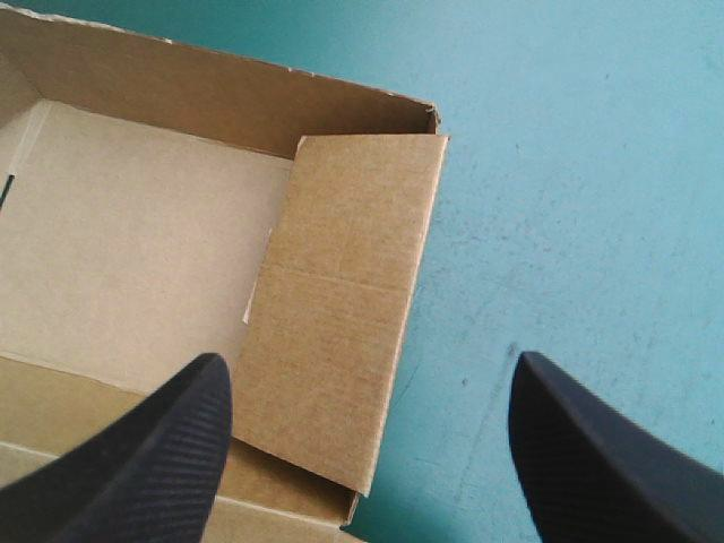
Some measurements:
Operator check: the box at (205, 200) left or right of TCP? Tell me briefly. Answer: Confirmed: left.
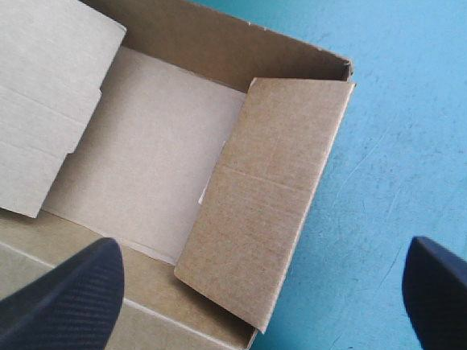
Operator check: the box at (203, 83) left or right of TCP? Tell me briefly. Answer: Confirmed: left.
